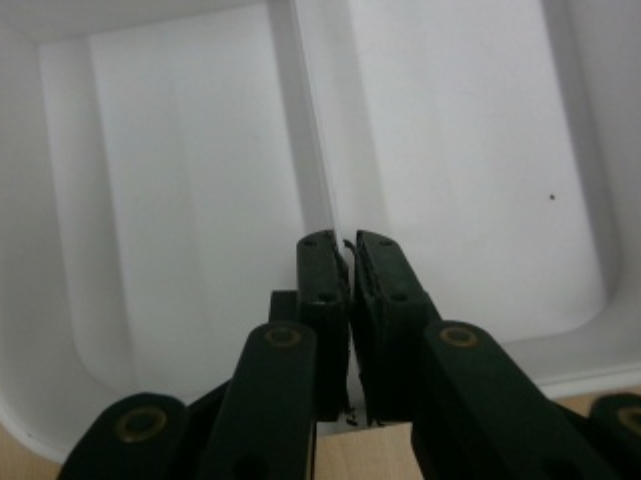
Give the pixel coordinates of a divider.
(303,121)
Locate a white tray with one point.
(485,151)
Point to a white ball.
Not in frame
